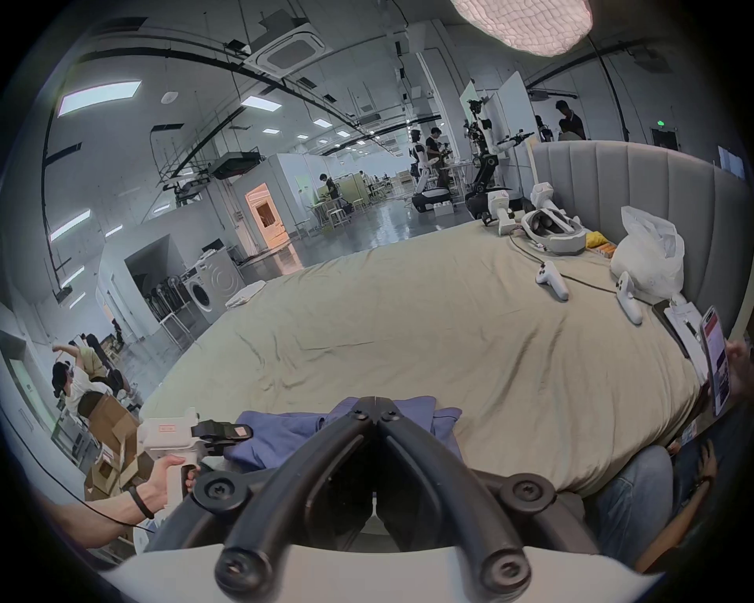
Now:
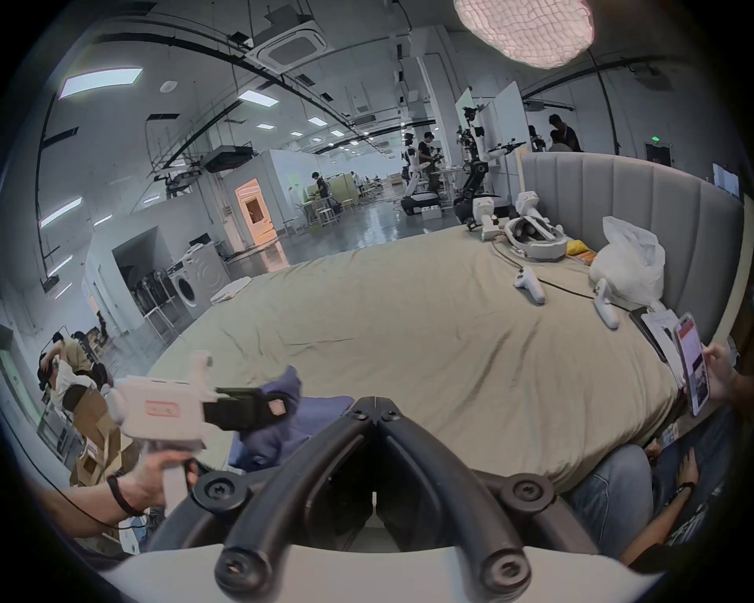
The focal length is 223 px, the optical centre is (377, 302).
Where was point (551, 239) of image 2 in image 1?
[570, 232]
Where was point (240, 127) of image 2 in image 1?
[246, 133]
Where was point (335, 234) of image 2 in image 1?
[348, 234]
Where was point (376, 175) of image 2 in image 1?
[385, 173]
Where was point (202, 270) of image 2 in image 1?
[216, 275]
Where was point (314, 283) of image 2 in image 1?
[330, 285]
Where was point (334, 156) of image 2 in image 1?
[342, 157]
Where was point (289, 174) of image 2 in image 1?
[298, 176]
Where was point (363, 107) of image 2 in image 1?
[366, 107]
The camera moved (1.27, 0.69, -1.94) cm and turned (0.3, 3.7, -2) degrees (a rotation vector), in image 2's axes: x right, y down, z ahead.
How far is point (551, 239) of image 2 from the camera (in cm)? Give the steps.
Same point in image 1: (570, 232)
Lens distortion: too large to triangulate
Estimated depth ≈ 56.3 cm
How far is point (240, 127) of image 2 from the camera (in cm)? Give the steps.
Same point in image 1: (246, 133)
Lens distortion: too large to triangulate
Estimated depth ≈ 479.1 cm
